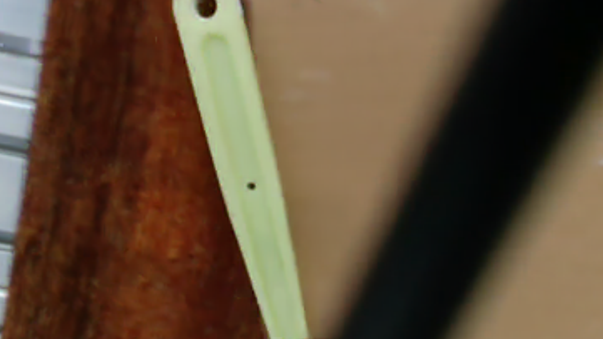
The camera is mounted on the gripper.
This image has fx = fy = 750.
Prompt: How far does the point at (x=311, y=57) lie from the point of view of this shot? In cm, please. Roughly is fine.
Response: 29

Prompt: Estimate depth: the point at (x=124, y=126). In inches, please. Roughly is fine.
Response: 12

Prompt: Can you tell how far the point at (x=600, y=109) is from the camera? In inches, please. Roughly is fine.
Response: 11

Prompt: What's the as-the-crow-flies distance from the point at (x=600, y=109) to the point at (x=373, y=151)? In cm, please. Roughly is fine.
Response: 9

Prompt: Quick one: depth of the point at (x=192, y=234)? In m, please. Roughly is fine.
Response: 0.31

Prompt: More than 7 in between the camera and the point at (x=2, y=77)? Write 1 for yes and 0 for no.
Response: 1

